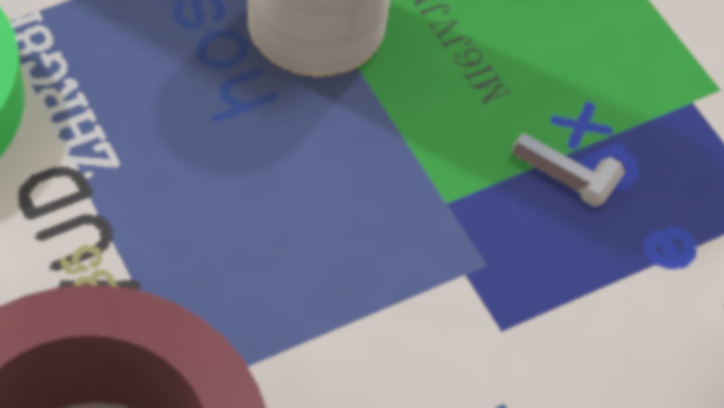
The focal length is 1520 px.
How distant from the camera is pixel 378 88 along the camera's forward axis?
0.59 metres

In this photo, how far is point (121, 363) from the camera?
47.8cm

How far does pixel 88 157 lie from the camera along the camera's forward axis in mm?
557

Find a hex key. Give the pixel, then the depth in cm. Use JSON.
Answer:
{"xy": [570, 171], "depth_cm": 56.1}

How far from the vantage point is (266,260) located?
54.0 cm

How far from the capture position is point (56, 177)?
552 mm

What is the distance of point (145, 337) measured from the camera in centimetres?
46.5
